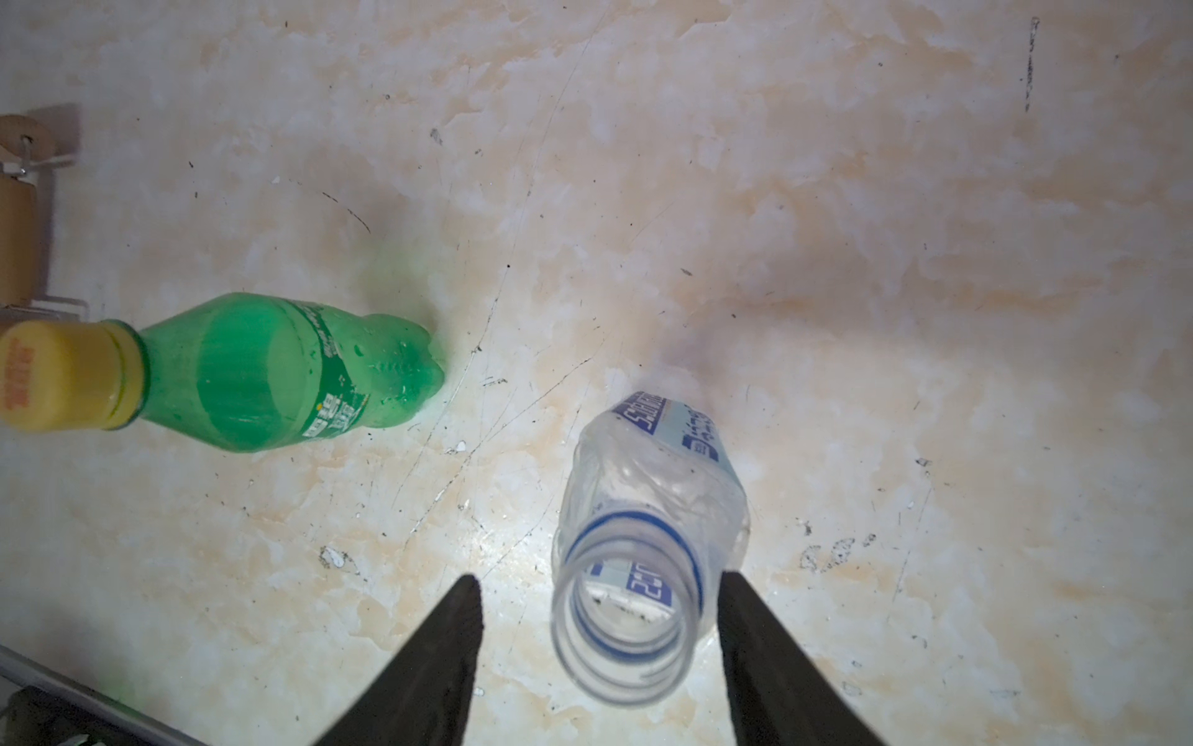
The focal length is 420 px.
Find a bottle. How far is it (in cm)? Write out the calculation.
Position in the image: (255, 374)
Edges: (221, 296), (221, 447)
Size in the image = 447 - 296 = 151 px
Actual size ≈ 5.4 cm
Depth = focal length * actual size / size in the image = 420 * 5.4 / 151 = 15.0 cm
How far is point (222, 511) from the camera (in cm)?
30.2
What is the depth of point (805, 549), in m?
0.221
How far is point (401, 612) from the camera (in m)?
0.271
